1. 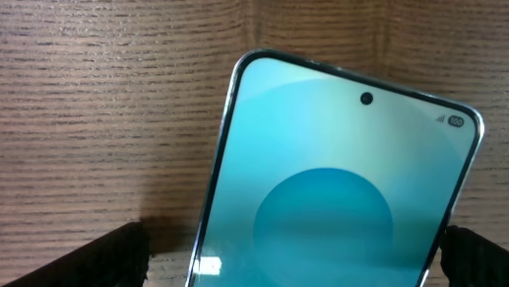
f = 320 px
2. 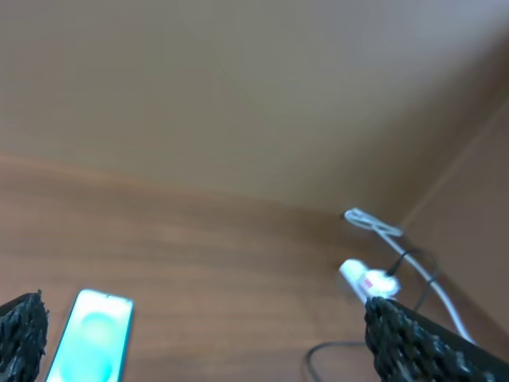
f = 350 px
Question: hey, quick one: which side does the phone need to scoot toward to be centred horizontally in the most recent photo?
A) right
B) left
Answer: A) right

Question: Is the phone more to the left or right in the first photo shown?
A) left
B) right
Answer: B) right

